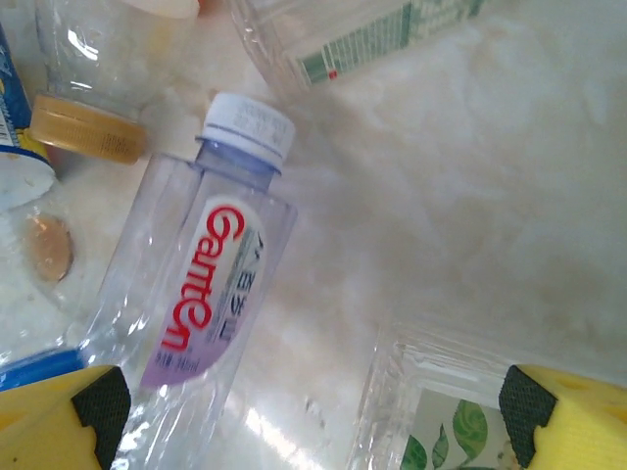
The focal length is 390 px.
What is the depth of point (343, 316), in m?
0.159
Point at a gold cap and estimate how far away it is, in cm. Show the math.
Location: (88, 127)
Endpoints: (82, 154), (94, 108)
Apparent size = √((94 − 82)² + (154 − 108)²) = 48 px
Actual size ≈ 1.9 cm
Depth = focal length × actual size / apparent size = 390 × 1.9 / 48 = 15.4 cm
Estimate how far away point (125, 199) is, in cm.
17.8
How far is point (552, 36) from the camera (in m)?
0.152
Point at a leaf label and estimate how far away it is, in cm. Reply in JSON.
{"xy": [441, 421], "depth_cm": 14.9}
